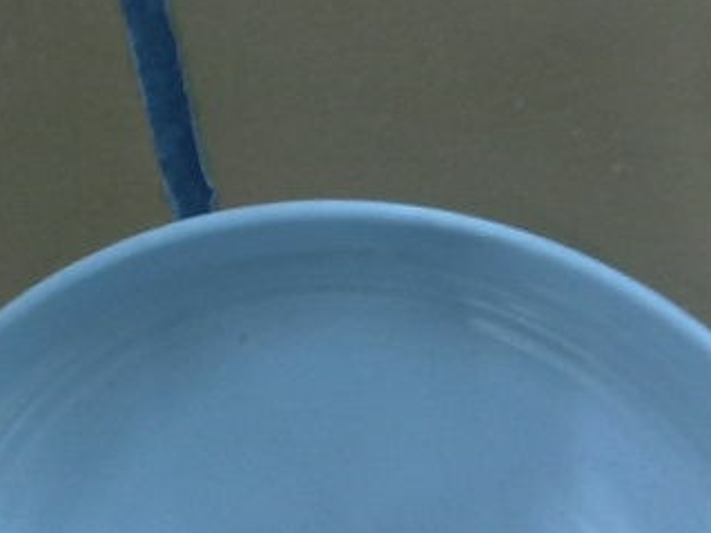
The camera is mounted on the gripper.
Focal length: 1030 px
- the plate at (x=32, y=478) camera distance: 20.1 cm
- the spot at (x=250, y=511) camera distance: 20.4 cm
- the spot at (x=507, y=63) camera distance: 19.3 cm
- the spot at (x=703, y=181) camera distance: 19.3 cm
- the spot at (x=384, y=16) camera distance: 19.3 cm
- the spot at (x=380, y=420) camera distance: 19.9 cm
